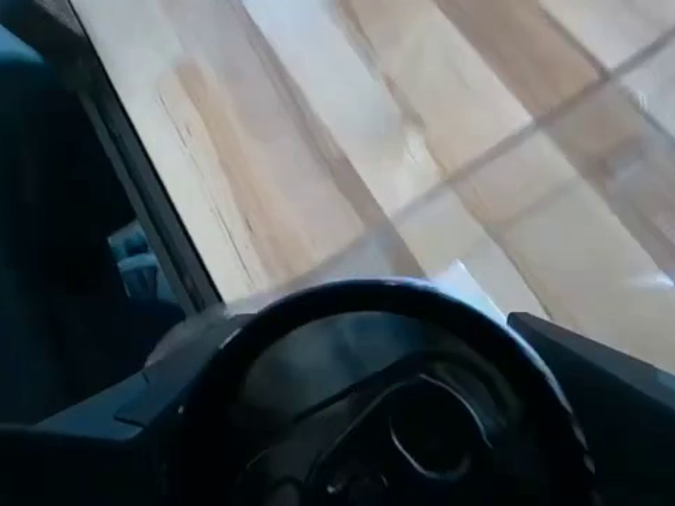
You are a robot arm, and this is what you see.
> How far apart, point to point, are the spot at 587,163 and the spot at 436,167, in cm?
7.1 cm
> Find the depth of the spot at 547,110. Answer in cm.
22.6 cm
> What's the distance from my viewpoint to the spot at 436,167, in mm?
231 mm
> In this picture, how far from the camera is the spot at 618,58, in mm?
223 mm
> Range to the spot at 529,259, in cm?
21.3 cm
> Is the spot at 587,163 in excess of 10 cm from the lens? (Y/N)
Y
